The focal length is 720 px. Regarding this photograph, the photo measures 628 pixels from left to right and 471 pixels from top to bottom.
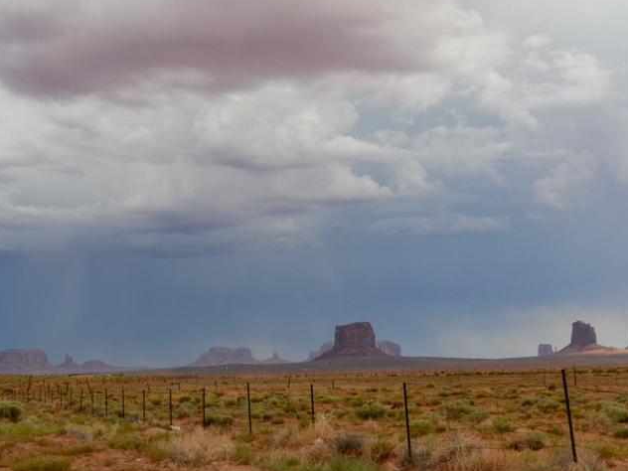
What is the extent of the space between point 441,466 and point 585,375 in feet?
237

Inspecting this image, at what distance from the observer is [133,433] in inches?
914

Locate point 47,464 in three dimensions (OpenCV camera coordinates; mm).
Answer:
(-6210, 5349, 15635)

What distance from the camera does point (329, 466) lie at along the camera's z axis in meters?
14.8

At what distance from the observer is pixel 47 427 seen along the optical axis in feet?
80.6

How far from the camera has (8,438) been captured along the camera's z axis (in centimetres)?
2081

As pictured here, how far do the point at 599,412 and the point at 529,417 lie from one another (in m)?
2.59

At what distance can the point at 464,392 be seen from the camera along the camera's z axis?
47.8 m

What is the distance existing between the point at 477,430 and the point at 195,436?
33.8 ft

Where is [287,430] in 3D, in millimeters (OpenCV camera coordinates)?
(-825, 6055, 21396)

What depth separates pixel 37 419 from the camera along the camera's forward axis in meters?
28.5

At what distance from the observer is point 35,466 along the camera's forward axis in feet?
51.0

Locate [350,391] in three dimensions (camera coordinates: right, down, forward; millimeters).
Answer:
(2817, 12624, 56494)

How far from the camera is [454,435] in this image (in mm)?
18167

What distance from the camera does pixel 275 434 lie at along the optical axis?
21195 mm
